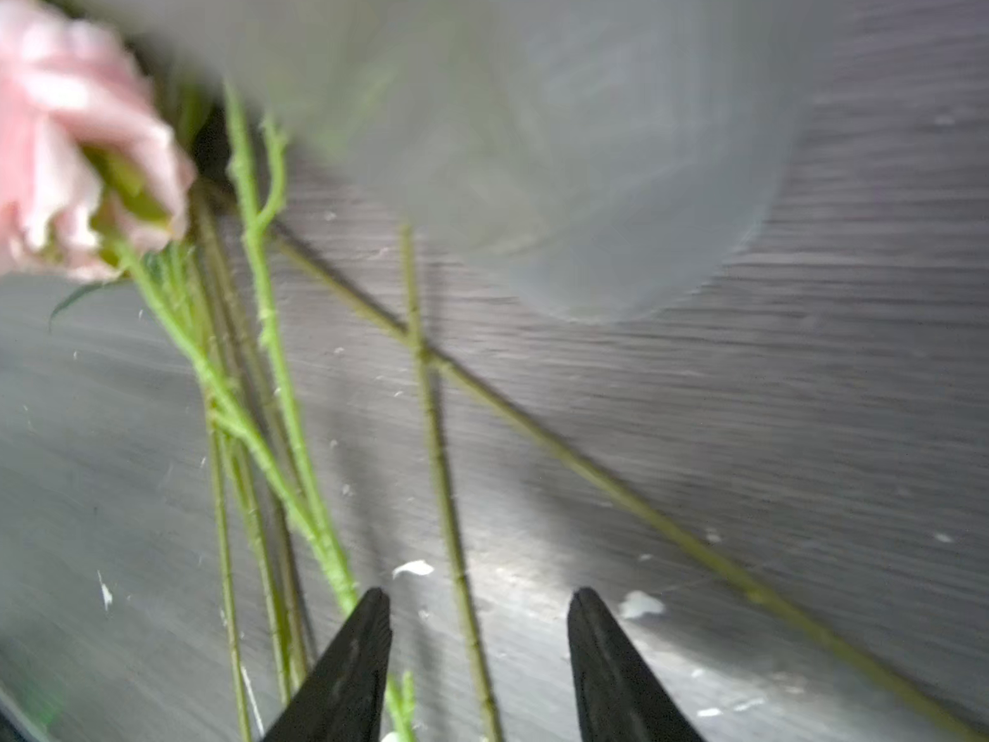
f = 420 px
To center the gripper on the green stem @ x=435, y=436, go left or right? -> Relative to the end effector, the green stem @ x=435, y=436 falls on the left.
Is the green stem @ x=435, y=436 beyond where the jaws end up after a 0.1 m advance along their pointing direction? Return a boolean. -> False
